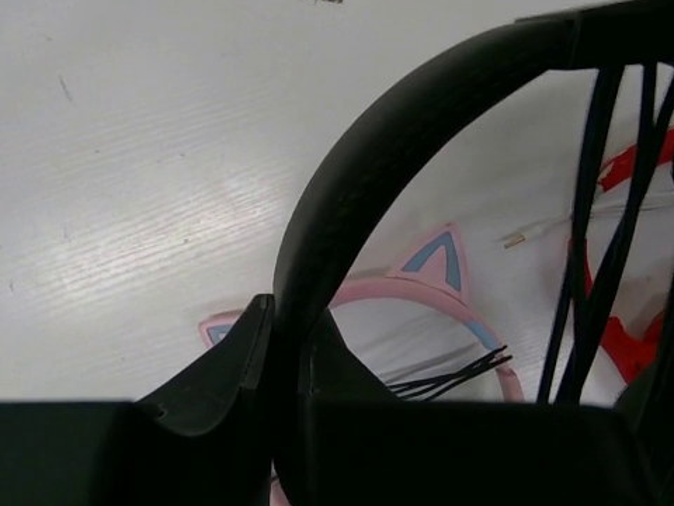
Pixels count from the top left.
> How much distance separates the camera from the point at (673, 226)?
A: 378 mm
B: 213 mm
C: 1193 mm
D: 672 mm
A
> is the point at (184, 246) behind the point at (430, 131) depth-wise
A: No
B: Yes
B
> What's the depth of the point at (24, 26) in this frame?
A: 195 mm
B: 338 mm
B
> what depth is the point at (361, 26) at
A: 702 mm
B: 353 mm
B
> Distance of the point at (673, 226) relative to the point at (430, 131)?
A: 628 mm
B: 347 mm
B
